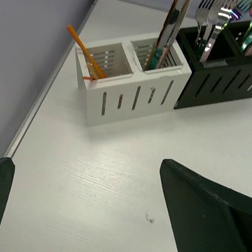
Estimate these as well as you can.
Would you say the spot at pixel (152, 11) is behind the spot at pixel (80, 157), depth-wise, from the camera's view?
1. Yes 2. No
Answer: 1
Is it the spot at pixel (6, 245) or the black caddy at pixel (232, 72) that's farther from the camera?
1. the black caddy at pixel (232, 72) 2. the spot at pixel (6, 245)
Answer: 1
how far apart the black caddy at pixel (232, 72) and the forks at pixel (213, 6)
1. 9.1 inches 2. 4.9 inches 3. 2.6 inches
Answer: 2
